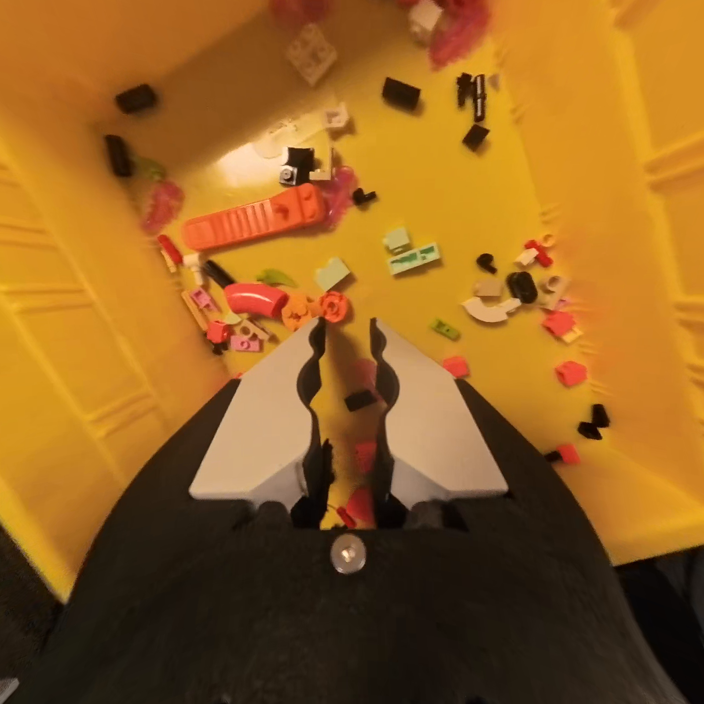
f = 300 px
nearest to cam (the surface at (525, 432)|the surface at (436, 200))	surface at (436, 200)
the surface at (334, 206) depth estimate (cm)	14.4
est. distance the surface at (436, 200) to the surface at (22, 141) (cm)	16.8
true distance the surface at (488, 168) to the surface at (206, 448) (cm)	16.1
estimated depth of the surface at (206, 448) (cm)	7.2
d(the surface at (579, 234), the surface at (334, 206)) (cm)	10.9
range to the surface at (579, 234) (cm)	12.6
